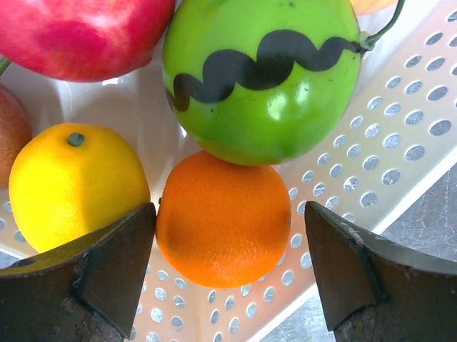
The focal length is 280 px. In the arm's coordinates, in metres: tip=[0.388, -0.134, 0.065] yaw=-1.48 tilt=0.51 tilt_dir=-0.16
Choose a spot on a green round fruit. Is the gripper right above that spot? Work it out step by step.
Green round fruit: at (260, 73)
Going straight down, the gripper lands at: (228, 206)
Gap right in the picture ≈ 0.006 m
Gap up in the picture ≈ 0.070 m
Picture right, in the arm's axes = (cos(yaw), sin(yaw)) = (cos(-1.48), sin(-1.48)) = (0.091, -0.996)
Picture up, in the arm's axes = (-sin(yaw), cos(yaw)) = (0.996, 0.091)
Move = gap right × picture right + gap up × picture up = 0.006 × (0.091, -0.996) + 0.070 × (0.996, 0.091) = (0.070, 0.000) m
New position = tip + move = (0.388, -0.134) + (0.070, 0.000) = (0.458, -0.134) m
Length of the move = √(0.070² + 0.000²) = 0.070 m
Lined up (within 0.02 m)? 0.070 ≥ 0.02, so no
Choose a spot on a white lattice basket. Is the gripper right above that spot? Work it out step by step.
White lattice basket: at (390, 147)
Going straight down, the gripper lands at: (228, 206)
Gap right in the picture ≈ 0.079 m
Gap up in the picture ≈ 0.033 m
Picture right, in the arm's axes = (cos(yaw), sin(yaw)) = (cos(-1.48), sin(-1.48)) = (0.091, -0.996)
Picture up, in the arm's axes = (-sin(yaw), cos(yaw)) = (0.996, 0.091)
Move = gap right × picture right + gap up × picture up = 0.079 × (0.091, -0.996) + 0.033 × (0.996, 0.091) = (0.040, -0.076) m
New position = tip + move = (0.388, -0.134) + (0.040, -0.076) = (0.428, -0.210) m
Length of the move = √(0.040² + (-0.076)²) = 0.086 m
Lined up (within 0.02 m)? 0.086 ≥ 0.02, so no
